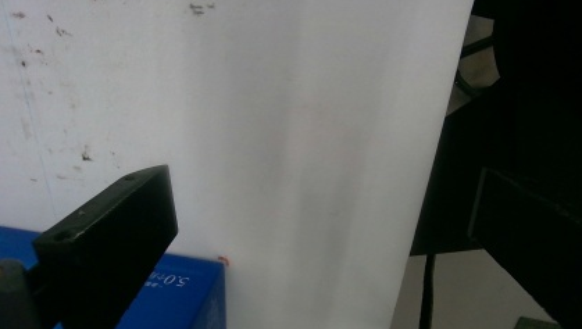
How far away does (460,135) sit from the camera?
0.350 metres

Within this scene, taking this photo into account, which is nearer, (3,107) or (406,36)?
(406,36)

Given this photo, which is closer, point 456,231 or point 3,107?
point 3,107

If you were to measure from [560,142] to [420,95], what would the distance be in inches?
8.01

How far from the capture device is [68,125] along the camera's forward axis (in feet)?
0.748

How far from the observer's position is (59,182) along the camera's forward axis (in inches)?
9.73

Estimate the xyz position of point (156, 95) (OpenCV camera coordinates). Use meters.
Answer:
(-0.095, -0.049, 0.211)

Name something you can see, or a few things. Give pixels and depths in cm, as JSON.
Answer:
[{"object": "white sheet", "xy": [275, 138], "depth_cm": 21.1}]

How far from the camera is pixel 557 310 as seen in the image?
0.066 metres

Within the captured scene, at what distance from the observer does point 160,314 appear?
19.9cm

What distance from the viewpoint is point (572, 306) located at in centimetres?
6.3

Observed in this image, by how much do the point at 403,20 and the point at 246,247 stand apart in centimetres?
19.7

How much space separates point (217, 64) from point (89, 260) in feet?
0.534

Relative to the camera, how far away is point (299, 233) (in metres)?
0.235

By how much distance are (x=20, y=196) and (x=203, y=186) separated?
6.59 inches

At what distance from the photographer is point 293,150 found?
213 mm

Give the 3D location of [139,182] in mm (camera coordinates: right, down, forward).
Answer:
(-40, 5, 80)

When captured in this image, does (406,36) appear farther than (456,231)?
No
